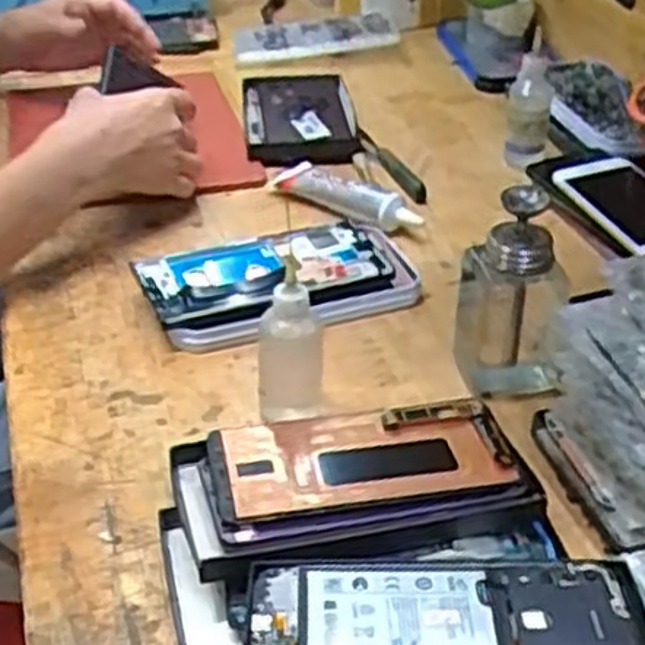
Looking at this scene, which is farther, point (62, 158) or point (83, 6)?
point (83, 6)

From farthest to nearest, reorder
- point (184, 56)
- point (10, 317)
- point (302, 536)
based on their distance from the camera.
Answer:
point (184, 56)
point (10, 317)
point (302, 536)

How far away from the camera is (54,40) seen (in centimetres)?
85.9

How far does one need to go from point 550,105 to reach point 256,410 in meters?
0.395

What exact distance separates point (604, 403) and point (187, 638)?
227 millimetres

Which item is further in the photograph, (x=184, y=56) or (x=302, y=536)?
(x=184, y=56)

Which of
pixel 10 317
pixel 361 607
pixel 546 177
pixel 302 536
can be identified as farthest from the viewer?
pixel 546 177

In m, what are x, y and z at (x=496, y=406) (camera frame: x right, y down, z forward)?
(0.105, 0.050, 0.601)

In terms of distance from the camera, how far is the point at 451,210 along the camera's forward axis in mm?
799

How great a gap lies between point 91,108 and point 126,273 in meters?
0.112

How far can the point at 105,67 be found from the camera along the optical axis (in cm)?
89.1

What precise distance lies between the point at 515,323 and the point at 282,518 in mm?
195

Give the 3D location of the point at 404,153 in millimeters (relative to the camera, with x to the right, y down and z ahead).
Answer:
(70, -143, 872)

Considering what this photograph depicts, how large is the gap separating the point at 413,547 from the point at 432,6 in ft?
2.490

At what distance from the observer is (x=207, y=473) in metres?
0.506

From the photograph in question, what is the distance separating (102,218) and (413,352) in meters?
0.262

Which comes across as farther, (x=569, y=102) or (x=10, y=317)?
(x=569, y=102)

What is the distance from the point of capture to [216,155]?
2.673ft

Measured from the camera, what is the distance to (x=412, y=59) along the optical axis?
39.86 inches

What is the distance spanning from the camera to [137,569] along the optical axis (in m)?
0.488

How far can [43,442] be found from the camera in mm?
561

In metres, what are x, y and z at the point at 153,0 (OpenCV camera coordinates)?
(-0.169, -0.321, 1.040)

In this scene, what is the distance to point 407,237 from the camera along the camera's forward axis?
0.758 meters
